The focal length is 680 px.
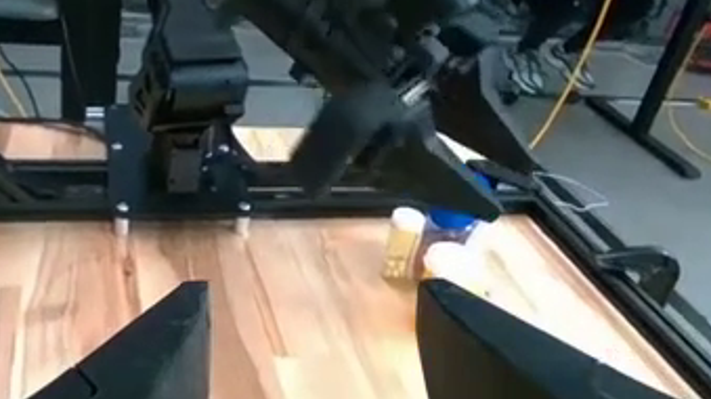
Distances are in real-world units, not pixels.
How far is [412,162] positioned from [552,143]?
9.117ft

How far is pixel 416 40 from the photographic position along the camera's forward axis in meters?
0.379

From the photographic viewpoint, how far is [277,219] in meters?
0.626

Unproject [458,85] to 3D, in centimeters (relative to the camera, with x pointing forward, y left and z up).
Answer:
(39.6, -5.6, 6.5)

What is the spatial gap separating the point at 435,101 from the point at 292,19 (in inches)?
3.71

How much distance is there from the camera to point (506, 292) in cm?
60.0

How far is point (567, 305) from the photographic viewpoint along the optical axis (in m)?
0.605

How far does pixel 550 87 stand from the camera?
11.014ft

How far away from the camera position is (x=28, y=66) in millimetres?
852

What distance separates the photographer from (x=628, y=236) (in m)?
2.484

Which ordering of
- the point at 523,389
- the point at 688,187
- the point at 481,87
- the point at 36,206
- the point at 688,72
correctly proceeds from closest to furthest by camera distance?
1. the point at 523,389
2. the point at 481,87
3. the point at 36,206
4. the point at 688,187
5. the point at 688,72

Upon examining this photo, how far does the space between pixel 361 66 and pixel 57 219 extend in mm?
323

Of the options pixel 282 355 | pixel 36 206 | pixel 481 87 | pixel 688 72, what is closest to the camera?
pixel 481 87

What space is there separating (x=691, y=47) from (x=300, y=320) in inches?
117.70

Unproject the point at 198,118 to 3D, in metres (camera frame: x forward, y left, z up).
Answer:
(0.547, 0.130, 0.067)

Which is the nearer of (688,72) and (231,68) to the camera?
(231,68)

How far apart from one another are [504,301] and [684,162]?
2.779 m

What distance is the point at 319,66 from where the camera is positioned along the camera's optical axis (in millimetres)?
387

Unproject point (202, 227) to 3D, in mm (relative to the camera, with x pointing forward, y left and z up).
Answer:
(589, 136, -25)

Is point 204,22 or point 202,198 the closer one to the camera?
point 204,22

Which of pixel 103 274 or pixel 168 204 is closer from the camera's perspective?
pixel 103 274

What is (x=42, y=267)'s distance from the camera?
1.645 feet

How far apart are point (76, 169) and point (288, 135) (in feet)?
0.819
